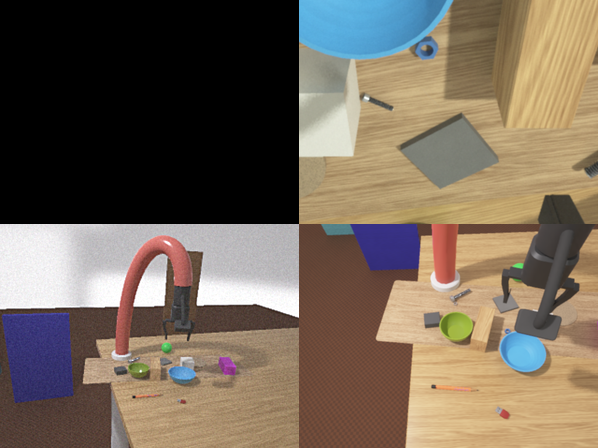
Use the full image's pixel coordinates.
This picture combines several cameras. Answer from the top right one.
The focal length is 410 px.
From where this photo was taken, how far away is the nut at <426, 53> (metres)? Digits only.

0.266

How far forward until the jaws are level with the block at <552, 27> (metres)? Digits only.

0.105

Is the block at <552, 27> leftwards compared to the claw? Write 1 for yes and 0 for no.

0

